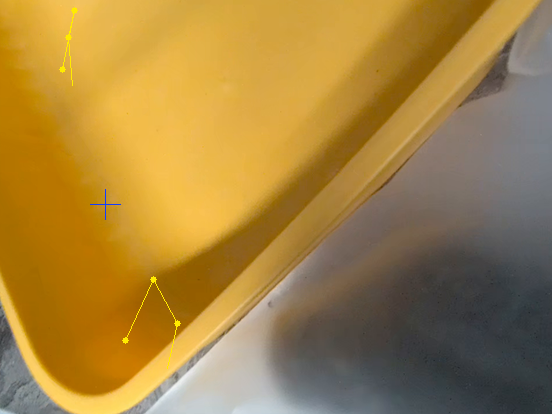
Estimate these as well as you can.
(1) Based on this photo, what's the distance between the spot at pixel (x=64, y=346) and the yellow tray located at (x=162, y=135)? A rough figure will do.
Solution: 11 centimetres
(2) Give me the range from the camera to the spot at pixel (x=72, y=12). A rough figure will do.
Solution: 28 centimetres
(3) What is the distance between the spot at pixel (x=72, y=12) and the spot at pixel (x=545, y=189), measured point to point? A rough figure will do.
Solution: 30 centimetres
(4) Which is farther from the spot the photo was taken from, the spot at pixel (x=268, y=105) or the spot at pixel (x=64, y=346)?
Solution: The spot at pixel (x=268, y=105)
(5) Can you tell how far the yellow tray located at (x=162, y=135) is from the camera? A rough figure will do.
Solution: 23 centimetres
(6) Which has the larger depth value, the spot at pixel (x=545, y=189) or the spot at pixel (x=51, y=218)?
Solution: The spot at pixel (x=51, y=218)
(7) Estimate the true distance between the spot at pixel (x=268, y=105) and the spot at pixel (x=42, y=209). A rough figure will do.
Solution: 13 centimetres
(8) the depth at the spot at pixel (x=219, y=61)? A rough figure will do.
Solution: 21 centimetres
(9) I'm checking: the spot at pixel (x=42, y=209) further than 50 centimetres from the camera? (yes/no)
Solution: No
